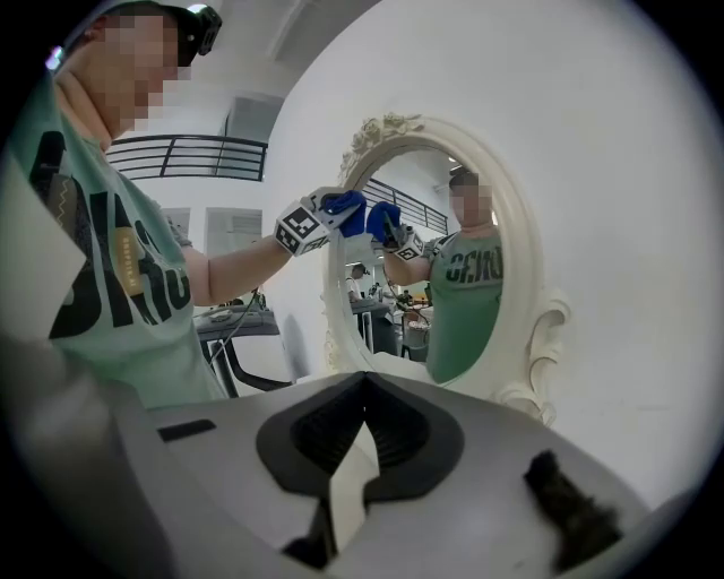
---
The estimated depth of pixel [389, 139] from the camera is 11.7 inches.
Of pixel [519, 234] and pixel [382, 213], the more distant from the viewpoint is pixel [382, 213].
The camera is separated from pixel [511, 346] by 7.0 inches.
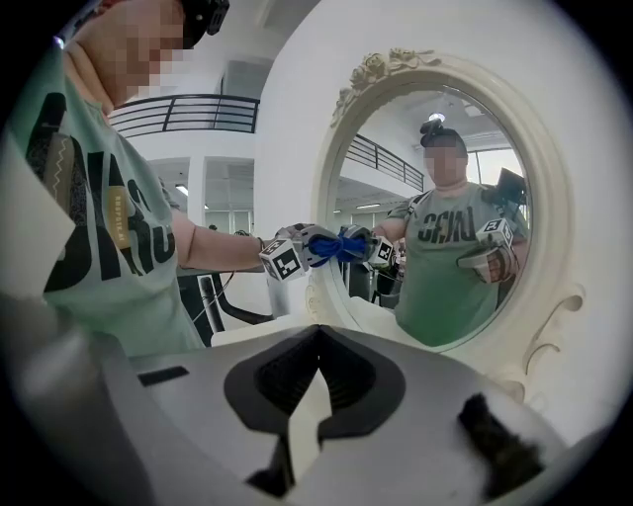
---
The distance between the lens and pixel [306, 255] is 14.2 inches.
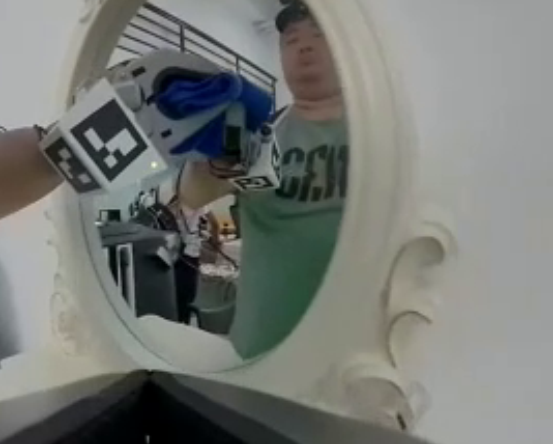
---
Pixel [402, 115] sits 10.0 inches from the camera.
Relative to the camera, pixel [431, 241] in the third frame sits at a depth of 10.0 inches.
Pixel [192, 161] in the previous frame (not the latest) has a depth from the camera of 58.9 inches.
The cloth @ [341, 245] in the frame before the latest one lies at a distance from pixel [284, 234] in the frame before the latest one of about 5.7 inches.
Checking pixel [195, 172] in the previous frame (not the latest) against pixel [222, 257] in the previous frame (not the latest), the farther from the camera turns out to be pixel [195, 172] in the previous frame (not the latest).
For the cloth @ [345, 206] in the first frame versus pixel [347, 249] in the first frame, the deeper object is pixel [347, 249] in the first frame.
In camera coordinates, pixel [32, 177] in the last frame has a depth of 9.7 inches.
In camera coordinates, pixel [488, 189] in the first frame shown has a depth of 7.2 inches.
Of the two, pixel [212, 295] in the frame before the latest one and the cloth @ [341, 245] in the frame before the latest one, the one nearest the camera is the cloth @ [341, 245] in the frame before the latest one.
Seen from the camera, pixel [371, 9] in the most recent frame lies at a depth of 9.8 inches.
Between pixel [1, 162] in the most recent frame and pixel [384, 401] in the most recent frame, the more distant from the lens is pixel [384, 401] in the most recent frame.
